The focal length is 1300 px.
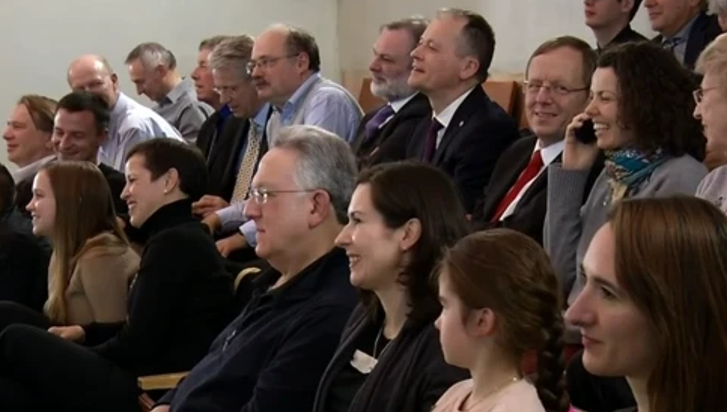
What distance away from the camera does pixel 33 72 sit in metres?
7.83

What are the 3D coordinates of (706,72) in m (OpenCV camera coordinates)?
(0.78, -0.30, 2.96)

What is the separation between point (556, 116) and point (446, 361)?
1.66 metres

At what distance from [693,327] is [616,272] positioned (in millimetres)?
128

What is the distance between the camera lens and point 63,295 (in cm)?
410

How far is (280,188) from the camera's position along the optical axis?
303cm

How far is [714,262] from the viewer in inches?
66.6

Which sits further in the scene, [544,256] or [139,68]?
[139,68]

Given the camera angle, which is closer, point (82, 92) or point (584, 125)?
point (584, 125)

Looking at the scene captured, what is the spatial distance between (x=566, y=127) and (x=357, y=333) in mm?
1273

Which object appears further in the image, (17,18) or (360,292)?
(17,18)

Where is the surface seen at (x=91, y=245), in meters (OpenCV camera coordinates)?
(-0.86, 0.13, 4.12)

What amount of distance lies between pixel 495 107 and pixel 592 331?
2623 mm

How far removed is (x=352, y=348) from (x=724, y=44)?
1.11 metres

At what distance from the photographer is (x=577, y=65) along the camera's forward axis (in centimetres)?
378

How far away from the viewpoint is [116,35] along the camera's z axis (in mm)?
7894

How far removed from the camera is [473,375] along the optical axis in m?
2.08

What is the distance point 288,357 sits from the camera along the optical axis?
2823mm

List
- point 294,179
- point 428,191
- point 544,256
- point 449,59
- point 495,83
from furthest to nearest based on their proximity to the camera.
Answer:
point 495,83 > point 449,59 > point 294,179 > point 428,191 > point 544,256

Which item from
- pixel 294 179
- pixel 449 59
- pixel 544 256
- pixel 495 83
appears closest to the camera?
pixel 544 256

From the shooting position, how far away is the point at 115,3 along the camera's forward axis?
7.87 meters

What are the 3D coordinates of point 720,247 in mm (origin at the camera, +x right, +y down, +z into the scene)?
(468, 54, 1696)

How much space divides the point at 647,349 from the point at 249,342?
1396mm
